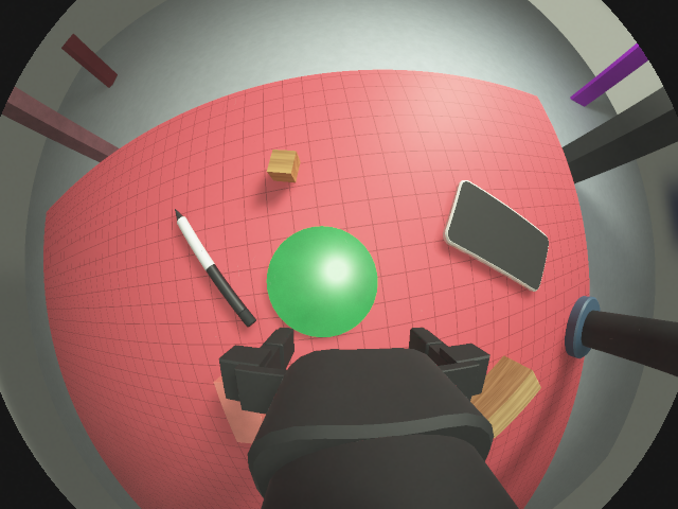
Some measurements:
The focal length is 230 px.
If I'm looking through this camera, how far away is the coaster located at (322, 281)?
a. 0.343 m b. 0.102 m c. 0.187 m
c

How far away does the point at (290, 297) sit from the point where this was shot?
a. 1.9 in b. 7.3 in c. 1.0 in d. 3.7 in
b

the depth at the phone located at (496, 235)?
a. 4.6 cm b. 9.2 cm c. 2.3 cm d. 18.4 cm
d

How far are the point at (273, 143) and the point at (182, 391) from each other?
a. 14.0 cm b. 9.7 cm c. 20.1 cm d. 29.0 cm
d

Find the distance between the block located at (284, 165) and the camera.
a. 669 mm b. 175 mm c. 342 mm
b

